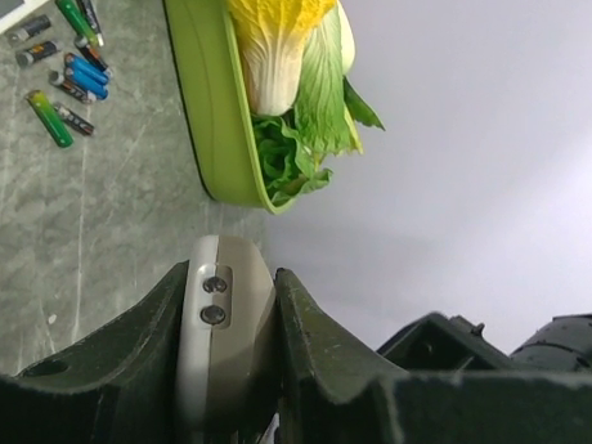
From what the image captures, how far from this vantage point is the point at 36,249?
0.315 metres

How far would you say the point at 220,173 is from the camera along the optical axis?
22.27 inches

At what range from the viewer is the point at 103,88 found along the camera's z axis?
0.404m

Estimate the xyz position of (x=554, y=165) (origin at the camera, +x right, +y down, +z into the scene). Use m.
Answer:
(0.374, -0.083, 0.757)

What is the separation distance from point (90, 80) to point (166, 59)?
167mm

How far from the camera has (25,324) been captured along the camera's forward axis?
299mm

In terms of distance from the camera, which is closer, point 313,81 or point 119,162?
point 119,162

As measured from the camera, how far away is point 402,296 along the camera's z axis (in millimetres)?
840

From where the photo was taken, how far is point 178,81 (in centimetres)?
55.1

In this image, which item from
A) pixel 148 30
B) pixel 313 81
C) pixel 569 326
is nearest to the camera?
pixel 569 326

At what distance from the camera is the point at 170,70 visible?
1.755 feet

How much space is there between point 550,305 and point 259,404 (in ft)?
2.604

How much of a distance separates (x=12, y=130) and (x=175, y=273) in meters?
0.237

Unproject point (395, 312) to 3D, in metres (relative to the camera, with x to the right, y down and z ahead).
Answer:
(0.163, 0.149, 0.848)

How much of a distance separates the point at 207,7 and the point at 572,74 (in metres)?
0.528

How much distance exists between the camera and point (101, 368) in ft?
0.239

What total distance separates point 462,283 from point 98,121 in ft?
2.040

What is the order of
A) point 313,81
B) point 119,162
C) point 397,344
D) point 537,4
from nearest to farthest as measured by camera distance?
1. point 397,344
2. point 119,162
3. point 313,81
4. point 537,4

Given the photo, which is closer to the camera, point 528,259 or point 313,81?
point 313,81

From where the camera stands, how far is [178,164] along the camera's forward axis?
531 mm

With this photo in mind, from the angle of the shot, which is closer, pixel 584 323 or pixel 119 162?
pixel 584 323

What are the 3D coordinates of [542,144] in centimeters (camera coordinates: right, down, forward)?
(35.7, -11.2, 75.5)

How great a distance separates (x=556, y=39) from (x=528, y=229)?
274mm
